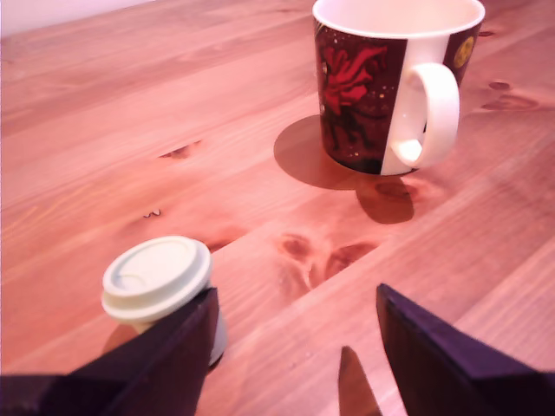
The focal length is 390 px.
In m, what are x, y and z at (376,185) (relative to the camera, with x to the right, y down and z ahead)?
(0.056, -0.013, 0.219)

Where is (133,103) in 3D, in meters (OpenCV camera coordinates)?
(-0.110, -0.081, 0.305)

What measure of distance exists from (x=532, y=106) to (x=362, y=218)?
0.547ft

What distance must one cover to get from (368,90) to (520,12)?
332 mm

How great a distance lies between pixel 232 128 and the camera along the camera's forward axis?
0.888 ft

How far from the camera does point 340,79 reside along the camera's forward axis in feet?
0.63

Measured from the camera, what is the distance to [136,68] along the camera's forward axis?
1.156 ft

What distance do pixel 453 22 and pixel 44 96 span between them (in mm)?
303

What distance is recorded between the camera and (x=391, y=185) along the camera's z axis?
218 mm

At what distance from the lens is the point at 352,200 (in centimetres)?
21.1

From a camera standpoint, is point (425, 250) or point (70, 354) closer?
point (70, 354)

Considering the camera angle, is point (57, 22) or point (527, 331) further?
point (57, 22)

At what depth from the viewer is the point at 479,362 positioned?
0.267 ft

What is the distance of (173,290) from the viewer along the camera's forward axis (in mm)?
117

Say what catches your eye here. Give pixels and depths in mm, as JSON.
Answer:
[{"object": "coffee cup", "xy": [395, 82], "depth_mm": 180}, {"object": "capsule", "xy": [158, 282], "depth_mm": 116}, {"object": "table", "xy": [104, 130], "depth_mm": 278}]

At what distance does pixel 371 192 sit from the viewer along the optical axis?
0.703 feet

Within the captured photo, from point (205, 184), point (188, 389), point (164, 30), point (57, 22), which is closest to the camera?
point (188, 389)

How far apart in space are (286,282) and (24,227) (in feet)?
0.47
